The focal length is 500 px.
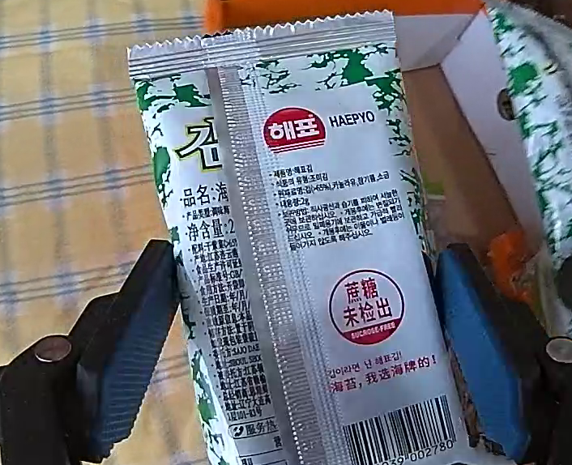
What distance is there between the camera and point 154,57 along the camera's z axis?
0.409ft

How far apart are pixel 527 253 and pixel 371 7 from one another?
158 millimetres

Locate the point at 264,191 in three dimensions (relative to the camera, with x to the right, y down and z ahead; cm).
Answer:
(-0.5, -0.9, 11.5)

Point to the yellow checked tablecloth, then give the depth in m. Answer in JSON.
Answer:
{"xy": [4, 120], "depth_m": 0.226}

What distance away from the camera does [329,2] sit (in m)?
0.217

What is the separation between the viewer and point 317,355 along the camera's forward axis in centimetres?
10.9

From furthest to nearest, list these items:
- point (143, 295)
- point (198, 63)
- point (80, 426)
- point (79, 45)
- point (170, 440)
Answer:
point (79, 45)
point (170, 440)
point (198, 63)
point (143, 295)
point (80, 426)

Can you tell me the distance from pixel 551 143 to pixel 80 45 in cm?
24.2

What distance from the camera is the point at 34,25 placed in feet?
0.805

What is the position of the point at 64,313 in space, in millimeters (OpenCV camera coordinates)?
(-98, 40, 206)

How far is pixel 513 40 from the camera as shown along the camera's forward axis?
5.52 inches

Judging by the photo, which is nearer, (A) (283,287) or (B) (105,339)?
(B) (105,339)

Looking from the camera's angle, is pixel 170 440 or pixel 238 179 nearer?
pixel 238 179

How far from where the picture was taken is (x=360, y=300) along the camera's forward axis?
112 mm

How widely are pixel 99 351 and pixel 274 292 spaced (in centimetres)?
4.2

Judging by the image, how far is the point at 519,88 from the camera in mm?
141

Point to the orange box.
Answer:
(352, 4)

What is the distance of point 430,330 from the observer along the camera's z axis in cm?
11.3

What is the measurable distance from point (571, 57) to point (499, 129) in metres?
0.136
